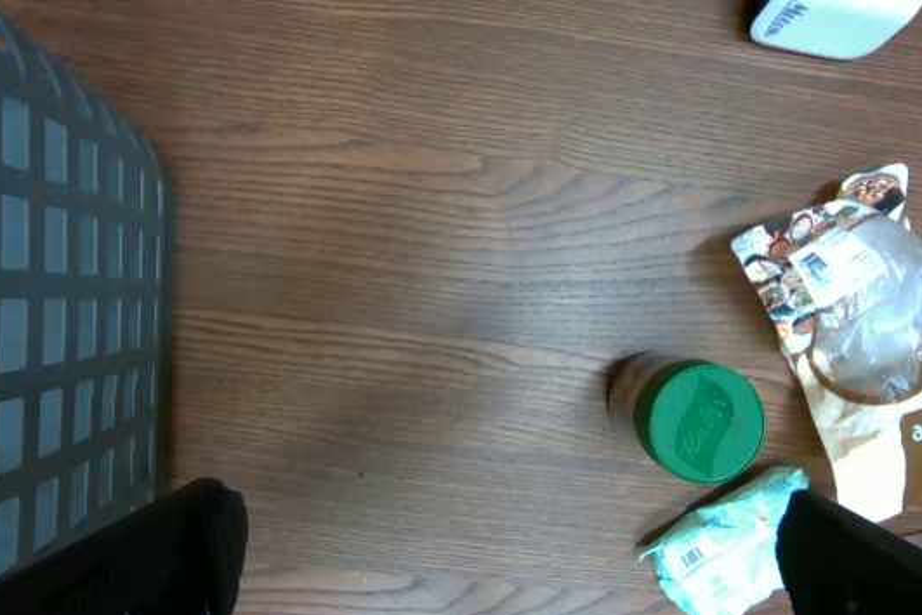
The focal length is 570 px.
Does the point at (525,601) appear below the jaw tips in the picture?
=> yes
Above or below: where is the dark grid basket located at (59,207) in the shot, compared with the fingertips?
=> above
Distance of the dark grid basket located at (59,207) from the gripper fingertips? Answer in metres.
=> 0.227
